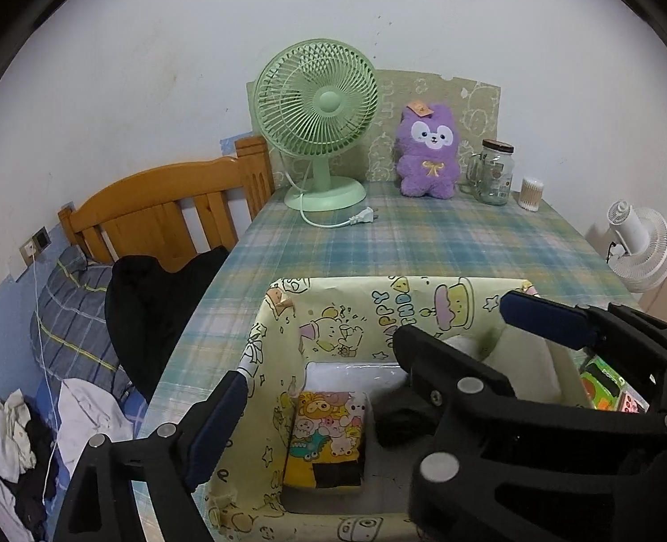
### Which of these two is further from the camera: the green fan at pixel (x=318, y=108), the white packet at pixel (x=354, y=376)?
the green fan

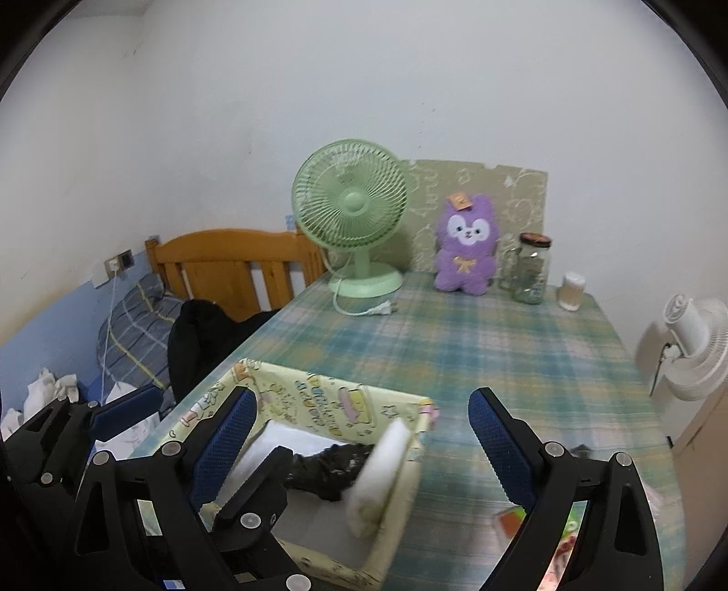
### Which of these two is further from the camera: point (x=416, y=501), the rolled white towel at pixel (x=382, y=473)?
point (x=416, y=501)

